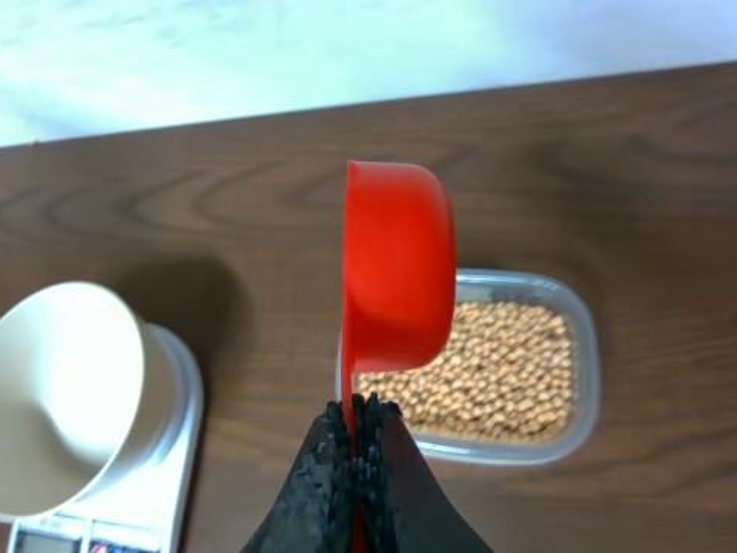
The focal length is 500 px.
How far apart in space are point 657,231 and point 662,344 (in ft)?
0.299

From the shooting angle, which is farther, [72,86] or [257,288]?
[72,86]

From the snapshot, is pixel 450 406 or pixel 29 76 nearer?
pixel 450 406

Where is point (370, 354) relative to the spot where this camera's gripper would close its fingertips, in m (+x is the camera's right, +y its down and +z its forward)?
(0.006, -0.019, 0.004)

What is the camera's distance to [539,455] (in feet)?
0.960

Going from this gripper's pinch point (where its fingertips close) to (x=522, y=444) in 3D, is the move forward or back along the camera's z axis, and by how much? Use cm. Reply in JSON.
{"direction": "forward", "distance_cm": 20.9}

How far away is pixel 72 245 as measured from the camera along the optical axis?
528 millimetres

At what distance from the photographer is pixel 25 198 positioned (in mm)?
574

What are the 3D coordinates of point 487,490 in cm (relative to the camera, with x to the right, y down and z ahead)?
(8.3, 15.1, 35.5)

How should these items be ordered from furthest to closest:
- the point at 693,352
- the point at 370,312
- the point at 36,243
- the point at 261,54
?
the point at 36,243 → the point at 261,54 → the point at 693,352 → the point at 370,312

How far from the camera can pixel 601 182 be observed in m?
0.423

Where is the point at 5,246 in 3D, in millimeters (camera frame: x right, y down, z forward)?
(-421, -35, 552)

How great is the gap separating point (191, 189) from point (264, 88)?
131 millimetres

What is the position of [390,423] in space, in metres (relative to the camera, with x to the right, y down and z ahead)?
(0.004, 0.024, 0.083)

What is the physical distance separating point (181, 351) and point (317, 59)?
0.293 metres

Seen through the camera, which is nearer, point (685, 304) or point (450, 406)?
point (450, 406)

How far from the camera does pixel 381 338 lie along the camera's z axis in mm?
98

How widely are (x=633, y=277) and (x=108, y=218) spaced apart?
1.677 ft

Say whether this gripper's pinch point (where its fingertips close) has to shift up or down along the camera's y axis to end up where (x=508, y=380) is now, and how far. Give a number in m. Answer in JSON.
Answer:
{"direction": "down", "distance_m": 0.033}

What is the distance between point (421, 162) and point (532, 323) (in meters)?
0.198

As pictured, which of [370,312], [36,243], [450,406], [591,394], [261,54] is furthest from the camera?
[36,243]

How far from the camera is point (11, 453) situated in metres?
0.370

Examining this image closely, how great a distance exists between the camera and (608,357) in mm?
371

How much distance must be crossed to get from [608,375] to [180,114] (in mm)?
491

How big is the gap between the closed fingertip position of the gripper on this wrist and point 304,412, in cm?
32.1

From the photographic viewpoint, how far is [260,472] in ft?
1.289

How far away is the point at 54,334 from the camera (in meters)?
0.406
